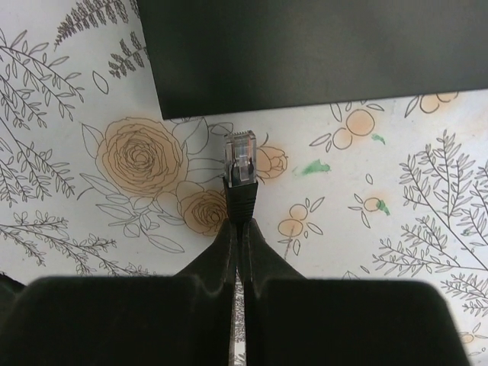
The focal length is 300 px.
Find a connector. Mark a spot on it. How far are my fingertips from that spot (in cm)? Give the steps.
Where the fingertips would meet: at (241, 225), depth ≈ 14.9 cm
Connector: at (239, 177), depth ≈ 11.8 cm
Forward = object depth − fingertip depth = 11.8 − 14.9 = -3.1 cm
Right of the fingertips ≈ 0.0 cm
Down from the fingertips ≈ -2.3 cm
Straight-line distance = √(forward² + right² + down²) = √((-3.1)² + 0.0² + (-2.3)²) = 3.9 cm
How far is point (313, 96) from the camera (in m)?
0.101
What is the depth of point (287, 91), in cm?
9.9
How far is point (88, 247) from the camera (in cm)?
16.1
